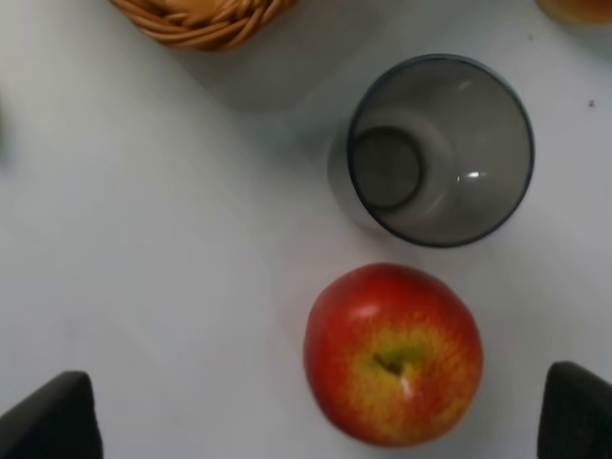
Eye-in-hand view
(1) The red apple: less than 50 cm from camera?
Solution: Yes
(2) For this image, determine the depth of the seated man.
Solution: I can't see the seated man here.
